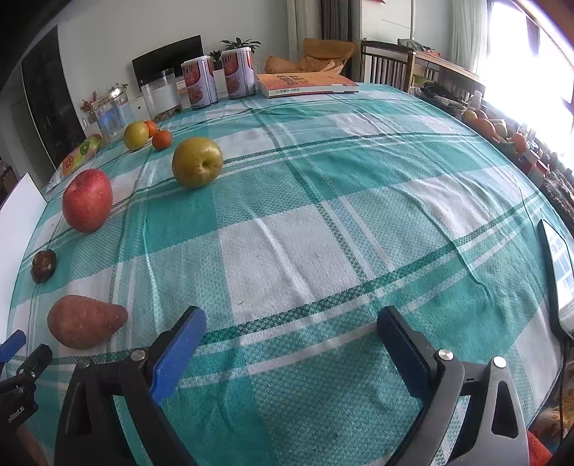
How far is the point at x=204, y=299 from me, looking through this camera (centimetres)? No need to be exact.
12 cm
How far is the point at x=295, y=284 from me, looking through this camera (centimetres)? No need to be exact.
13 cm
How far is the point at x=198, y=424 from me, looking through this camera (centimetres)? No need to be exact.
8 cm
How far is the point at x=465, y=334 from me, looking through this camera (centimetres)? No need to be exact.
10 cm
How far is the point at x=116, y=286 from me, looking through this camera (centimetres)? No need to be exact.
13 cm
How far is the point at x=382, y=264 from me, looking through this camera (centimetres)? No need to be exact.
13 cm
